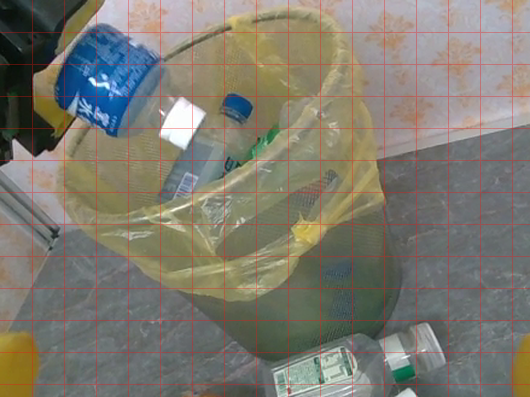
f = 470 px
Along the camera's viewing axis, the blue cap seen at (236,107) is 502 mm out.
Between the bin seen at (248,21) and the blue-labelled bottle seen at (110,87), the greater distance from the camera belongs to the bin.
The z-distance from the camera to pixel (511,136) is 593 mm.
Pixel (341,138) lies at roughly 308 mm from the camera.
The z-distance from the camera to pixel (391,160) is 655 mm.
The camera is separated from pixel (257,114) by 522 mm.
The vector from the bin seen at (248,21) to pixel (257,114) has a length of 104 mm.
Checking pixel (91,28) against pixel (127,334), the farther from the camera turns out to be pixel (127,334).
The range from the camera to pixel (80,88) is 286 mm.
